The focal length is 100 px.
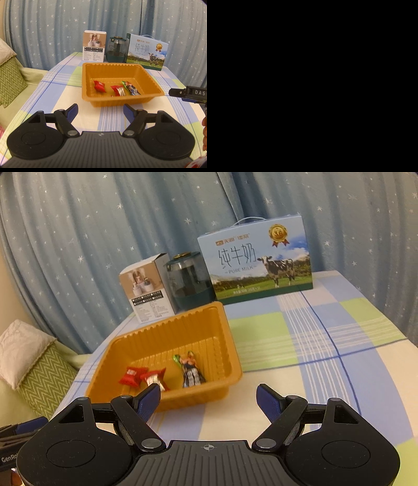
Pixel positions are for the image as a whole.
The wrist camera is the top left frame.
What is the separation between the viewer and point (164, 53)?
1.725 ft

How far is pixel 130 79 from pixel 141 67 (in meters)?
0.08

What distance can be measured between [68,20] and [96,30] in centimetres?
26.2

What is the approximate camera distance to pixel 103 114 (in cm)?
27.8

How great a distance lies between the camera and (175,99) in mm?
348

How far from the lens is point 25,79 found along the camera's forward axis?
2.723ft

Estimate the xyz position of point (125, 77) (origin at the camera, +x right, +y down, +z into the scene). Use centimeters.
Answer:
(11.9, -2.0, 44.9)

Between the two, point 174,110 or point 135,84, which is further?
point 135,84

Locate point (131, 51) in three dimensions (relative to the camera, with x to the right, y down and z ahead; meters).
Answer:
(0.186, -0.185, 0.547)

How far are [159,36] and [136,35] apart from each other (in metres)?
0.34

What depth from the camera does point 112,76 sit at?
1.433 feet

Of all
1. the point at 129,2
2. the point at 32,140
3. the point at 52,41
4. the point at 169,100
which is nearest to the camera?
the point at 32,140

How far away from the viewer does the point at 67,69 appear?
48.0 centimetres

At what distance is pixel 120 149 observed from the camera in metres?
0.04

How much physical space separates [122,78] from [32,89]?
34.43 inches

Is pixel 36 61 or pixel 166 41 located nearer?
pixel 166 41

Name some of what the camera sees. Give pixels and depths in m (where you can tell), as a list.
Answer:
- dark wrapped bar (131,88): 0.357 m
- milk carton (147,51): 0.536 m
- orange tray (114,67): 0.420 m
- green cushion (9,82)
- red-and-silver candy (118,90): 0.320 m
- dark jar (116,50): 0.538 m

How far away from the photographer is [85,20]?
64.3cm
